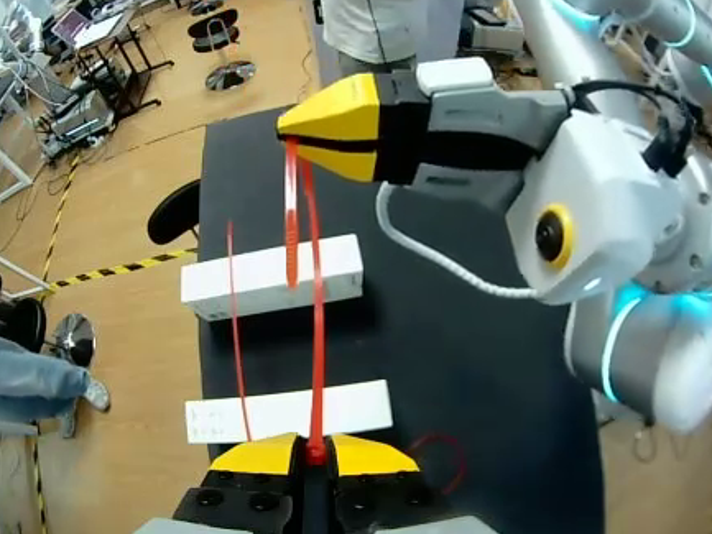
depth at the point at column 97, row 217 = 1.64m
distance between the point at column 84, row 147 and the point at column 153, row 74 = 0.85m
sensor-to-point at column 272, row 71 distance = 2.10m
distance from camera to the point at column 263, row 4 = 2.67m
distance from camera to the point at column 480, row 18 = 1.83m
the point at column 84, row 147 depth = 1.94m
